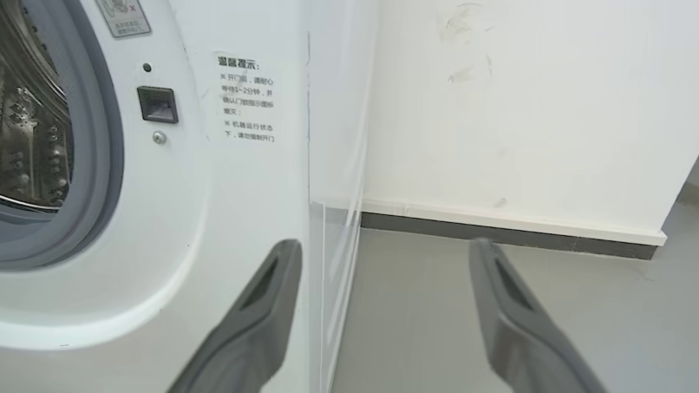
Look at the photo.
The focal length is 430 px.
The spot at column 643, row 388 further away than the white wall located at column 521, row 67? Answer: no
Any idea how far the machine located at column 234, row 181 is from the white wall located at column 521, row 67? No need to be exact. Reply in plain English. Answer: About 67 cm apart.
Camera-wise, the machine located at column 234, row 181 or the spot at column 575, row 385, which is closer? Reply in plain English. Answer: The spot at column 575, row 385, I think.
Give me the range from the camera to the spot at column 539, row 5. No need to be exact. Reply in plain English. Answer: 72 cm.
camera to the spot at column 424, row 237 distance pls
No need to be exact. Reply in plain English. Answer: Its depth is about 98 cm.
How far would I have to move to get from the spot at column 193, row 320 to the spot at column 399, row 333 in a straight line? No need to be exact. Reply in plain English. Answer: 46 cm
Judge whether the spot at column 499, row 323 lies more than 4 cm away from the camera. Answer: yes
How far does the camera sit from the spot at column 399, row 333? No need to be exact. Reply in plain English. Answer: 73 cm.
